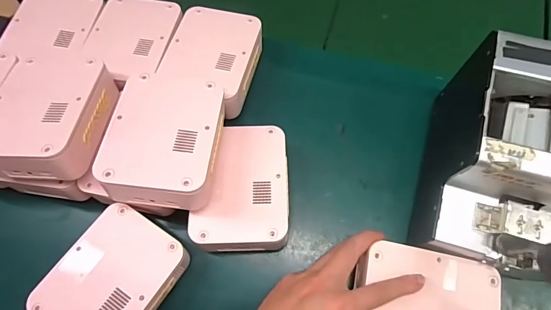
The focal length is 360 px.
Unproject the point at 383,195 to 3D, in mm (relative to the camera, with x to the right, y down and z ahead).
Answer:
(124, 46, 419)

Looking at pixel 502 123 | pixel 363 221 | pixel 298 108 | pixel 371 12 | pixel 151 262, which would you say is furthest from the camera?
pixel 371 12

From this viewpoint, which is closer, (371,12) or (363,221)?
(363,221)

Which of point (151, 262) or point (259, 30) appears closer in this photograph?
point (151, 262)

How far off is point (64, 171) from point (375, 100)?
1.160 feet

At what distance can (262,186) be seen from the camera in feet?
1.22

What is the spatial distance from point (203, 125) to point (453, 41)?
0.34 meters

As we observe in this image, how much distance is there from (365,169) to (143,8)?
338 millimetres

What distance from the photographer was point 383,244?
1.139ft

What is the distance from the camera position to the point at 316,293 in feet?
0.99

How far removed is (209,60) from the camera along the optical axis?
41.6 cm

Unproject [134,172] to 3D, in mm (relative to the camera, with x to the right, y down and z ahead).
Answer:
(-122, 16, 316)

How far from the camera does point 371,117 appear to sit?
44.9cm

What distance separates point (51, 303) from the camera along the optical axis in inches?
13.49

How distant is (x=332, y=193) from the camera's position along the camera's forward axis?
16.71 inches

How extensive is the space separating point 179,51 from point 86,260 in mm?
246

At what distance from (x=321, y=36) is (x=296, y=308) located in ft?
1.17

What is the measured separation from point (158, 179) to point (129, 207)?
91 mm

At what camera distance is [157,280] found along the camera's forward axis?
35.1 cm

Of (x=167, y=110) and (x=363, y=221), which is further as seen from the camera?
(x=363, y=221)

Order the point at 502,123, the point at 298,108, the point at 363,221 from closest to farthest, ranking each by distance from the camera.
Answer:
the point at 502,123
the point at 363,221
the point at 298,108

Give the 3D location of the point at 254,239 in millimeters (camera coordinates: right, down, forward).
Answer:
(-20, 81, 349)

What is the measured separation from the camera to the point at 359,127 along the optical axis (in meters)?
0.45
